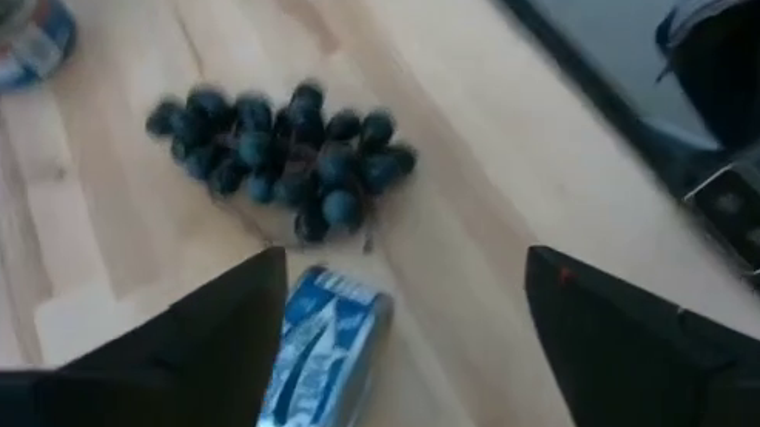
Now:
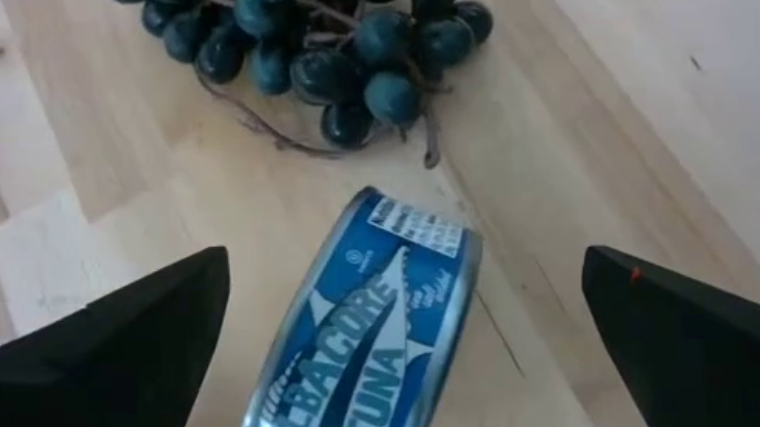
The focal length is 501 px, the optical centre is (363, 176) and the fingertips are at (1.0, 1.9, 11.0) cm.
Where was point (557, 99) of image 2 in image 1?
[462, 210]
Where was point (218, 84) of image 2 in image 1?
[222, 196]
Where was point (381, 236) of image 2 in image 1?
[321, 291]
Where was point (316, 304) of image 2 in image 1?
[284, 326]
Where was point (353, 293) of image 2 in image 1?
[302, 320]
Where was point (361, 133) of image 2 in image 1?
[323, 233]
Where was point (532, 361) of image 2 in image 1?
[442, 395]
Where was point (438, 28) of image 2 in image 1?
[375, 161]
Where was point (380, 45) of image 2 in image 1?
[334, 171]
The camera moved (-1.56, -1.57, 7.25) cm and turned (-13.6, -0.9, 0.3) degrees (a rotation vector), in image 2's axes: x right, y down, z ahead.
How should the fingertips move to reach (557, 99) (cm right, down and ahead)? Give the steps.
In image 1: (462, 210)
Lens distortion: small
With the camera's turn undone = (462, 210) rotated by (13.6, 0.9, -0.3) degrees = (471, 90)
Disparity in x = 471 - 557 = -86 px
Pixels from centre = 471 - 363 = 108 px
Depth = (focal length × move right - pixels from centre × move ahead) / disparity = (501 × (-1.56) - 108 × 7.25) / (-86) = (-781.56 - 783) / (-86) = -1564.56 / (-86) = 18.2 cm
Right of the camera = (x - centre x) × depth / focal length = (557 - 363) × 18.2 / 501 = 7.0 cm
Down from the camera = (y - centre y) × depth / focal length = (99 - 176) × 18.2 / 501 = -2.8 cm
Offset = (right, down, depth) - fingertips = (7.0, -2.8, 18.2) - (1.0, 1.9, 11.0) = (6.0, -4.7, 7.2) cm
Would the fingertips close on that exact spot? no
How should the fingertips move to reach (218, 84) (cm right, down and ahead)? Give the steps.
In image 1: (222, 196)
Lens distortion: small
With the camera's turn undone = (222, 196) rotated by (13.6, 0.9, -0.3) degrees = (228, 77)
Disparity in x = 228 - 218 = 10 px
Pixels from centre = 228 - 363 = -135 px
Depth = (focal length × move right - pixels from centre × move ahead) / disparity = (501 × (-1.56) - (-135) × 7.25) / 10 = (-781.56 - (-978.75)) / 10 = 197.19 / 10 = 19.7 cm
Right of the camera = (x - centre x) × depth / focal length = (218 - 363) × 19.7 / 501 = -5.7 cm
Down from the camera = (y - centre y) × depth / focal length = (84 - 176) × 19.7 / 501 = -3.6 cm
Offset = (right, down, depth) - fingertips = (-5.7, -3.6, 19.7) - (1.0, 1.9, 11.0) = (-6.7, -5.5, 8.7) cm
Would the fingertips close on that exact spot? no
